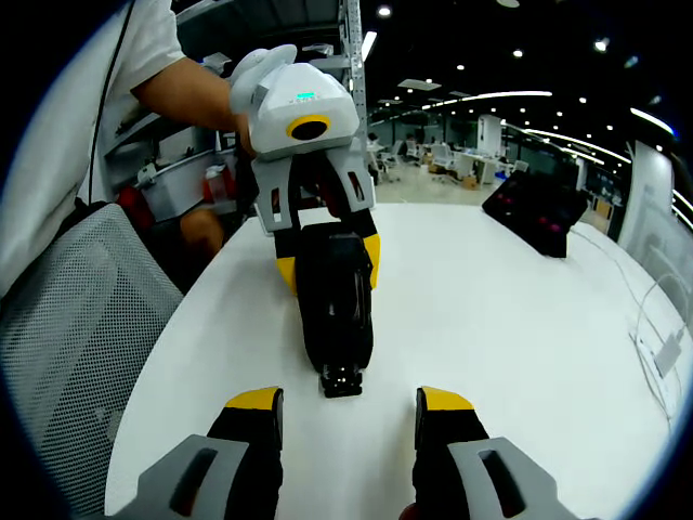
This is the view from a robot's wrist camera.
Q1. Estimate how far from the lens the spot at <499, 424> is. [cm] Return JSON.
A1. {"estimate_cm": 10.4}

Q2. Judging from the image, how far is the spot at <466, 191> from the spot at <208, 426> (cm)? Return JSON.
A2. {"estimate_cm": 394.8}

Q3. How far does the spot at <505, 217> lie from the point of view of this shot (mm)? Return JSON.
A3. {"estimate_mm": 371}

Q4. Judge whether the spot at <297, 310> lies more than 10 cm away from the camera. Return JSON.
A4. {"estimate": true}

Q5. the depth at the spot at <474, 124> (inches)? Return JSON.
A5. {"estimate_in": 159.7}

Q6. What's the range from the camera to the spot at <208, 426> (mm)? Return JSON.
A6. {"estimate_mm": 110}

